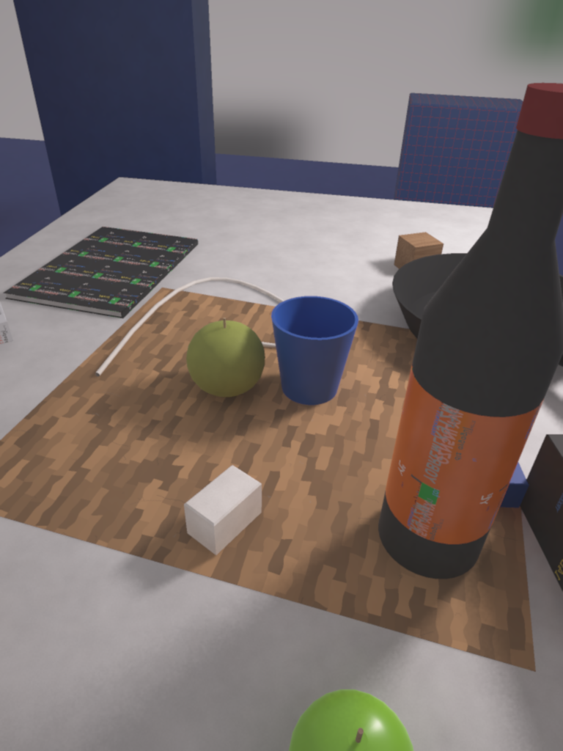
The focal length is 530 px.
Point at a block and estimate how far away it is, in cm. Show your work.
Position in the image: (223, 509)
Endpoints: (192, 536), (253, 479)
Apparent span = √((253 - 192)² + (536 - 479)²) = 83 px
True span ≈ 6.0 cm
Depth = focal length × true span / apparent span = 530 × 6.0 / 83 = 38.3 cm
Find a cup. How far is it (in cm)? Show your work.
Position in the image: (310, 356)
Endpoints: (311, 295), (327, 401)
Apparent span = √((327 - 311)² + (401 - 295)²) = 107 px
True span ≈ 10.6 cm
Depth = focal length × true span / apparent span = 530 × 10.6 / 107 = 52.5 cm
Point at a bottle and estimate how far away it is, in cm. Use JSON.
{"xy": [481, 362], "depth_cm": 26.6}
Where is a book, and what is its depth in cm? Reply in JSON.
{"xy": [104, 272], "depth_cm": 72.8}
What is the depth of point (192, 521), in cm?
38.0
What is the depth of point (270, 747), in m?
0.29
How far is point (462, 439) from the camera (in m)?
0.30
